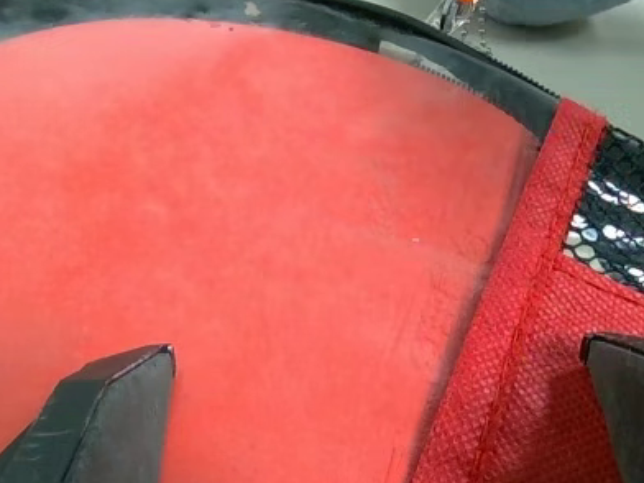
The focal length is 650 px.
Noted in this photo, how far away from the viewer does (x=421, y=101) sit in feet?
0.53

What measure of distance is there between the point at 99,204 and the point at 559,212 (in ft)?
0.30

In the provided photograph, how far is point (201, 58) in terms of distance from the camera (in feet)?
0.53

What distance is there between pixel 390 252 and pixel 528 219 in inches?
1.14

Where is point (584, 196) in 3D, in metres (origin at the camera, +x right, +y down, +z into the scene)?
(0.054, -0.009, 0.134)

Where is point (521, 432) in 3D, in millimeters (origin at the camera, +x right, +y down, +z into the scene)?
(33, 31, 103)

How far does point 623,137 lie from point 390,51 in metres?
0.06

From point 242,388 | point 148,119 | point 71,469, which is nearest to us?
point 71,469

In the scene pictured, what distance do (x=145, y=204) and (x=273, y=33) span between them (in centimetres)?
6.7

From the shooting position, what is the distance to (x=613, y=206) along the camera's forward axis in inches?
5.30

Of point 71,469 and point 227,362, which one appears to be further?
point 227,362

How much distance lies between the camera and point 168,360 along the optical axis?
0.10m

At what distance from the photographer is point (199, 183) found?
136 millimetres

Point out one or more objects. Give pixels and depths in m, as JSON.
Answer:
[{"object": "table tennis paddle", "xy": [120, 257], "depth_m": 0.121}]

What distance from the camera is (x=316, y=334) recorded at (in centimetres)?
11.4

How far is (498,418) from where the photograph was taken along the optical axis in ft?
0.34

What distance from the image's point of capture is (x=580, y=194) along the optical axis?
0.439 feet
